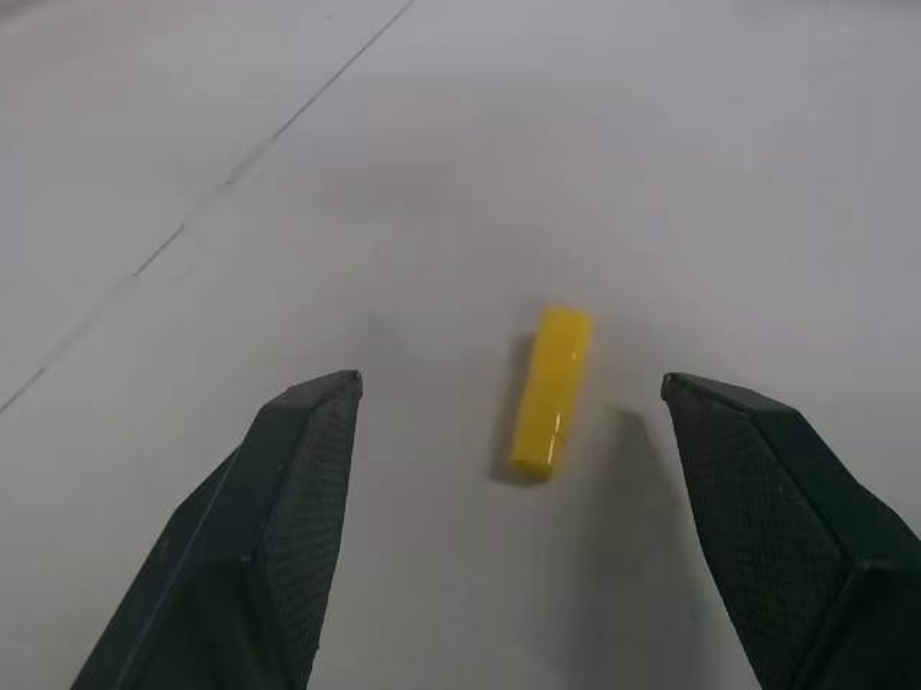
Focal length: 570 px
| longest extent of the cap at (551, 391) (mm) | 36 |
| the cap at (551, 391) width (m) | 0.011 |
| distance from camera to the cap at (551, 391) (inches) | 4.4 |
